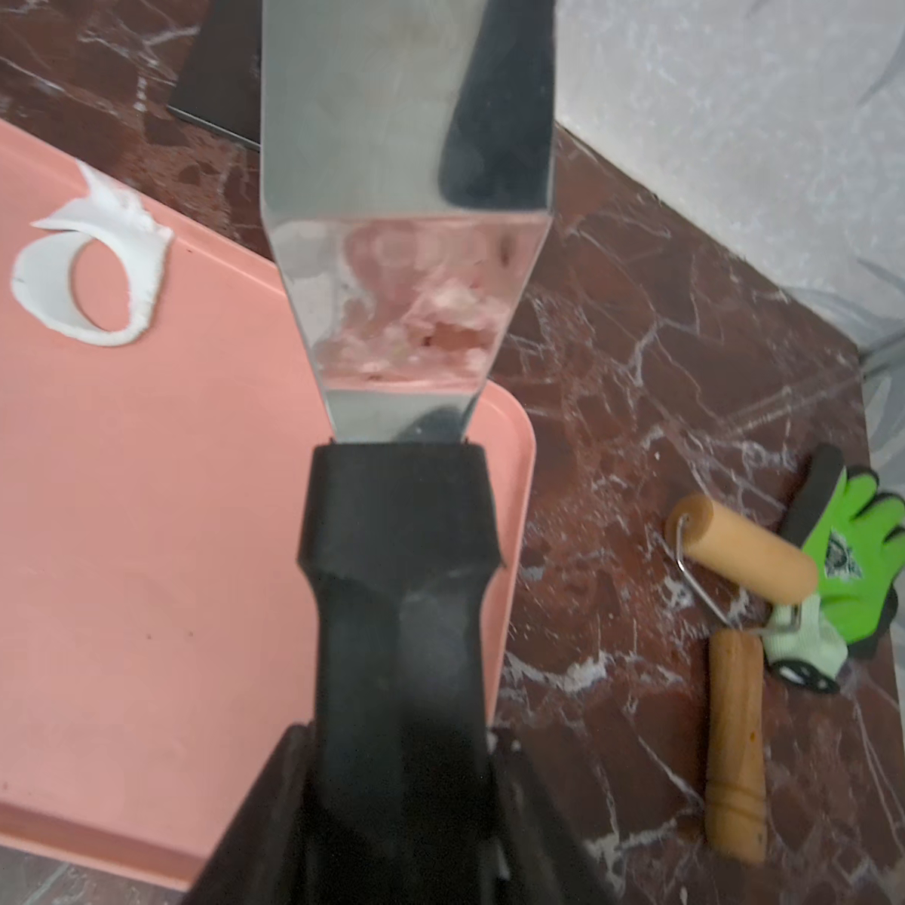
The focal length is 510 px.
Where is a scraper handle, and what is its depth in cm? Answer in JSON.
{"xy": [400, 535], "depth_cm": 7.7}
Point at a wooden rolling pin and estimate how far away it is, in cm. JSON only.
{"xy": [727, 541], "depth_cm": 32.5}
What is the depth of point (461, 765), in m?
0.071
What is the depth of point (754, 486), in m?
0.411
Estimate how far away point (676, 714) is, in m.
0.311
